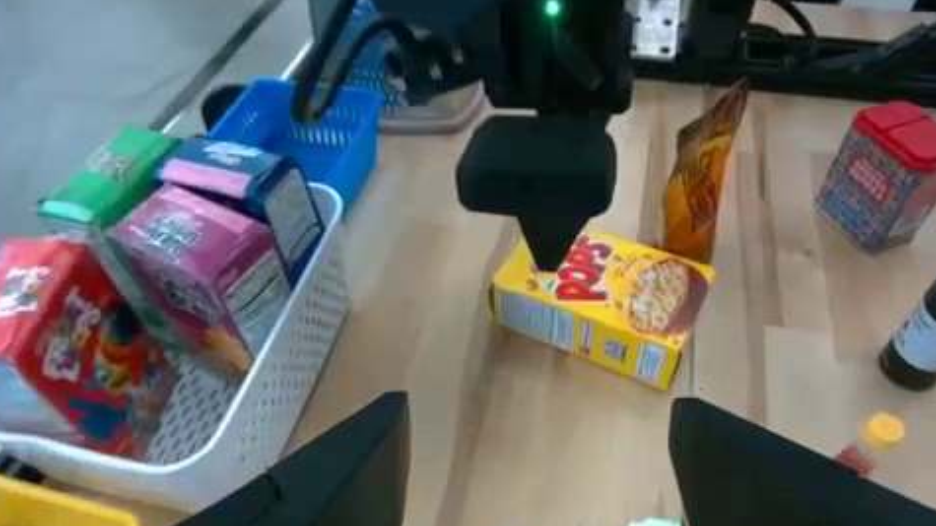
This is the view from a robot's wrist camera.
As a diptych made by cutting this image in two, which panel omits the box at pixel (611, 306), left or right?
left
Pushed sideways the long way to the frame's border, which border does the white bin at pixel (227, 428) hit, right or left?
right
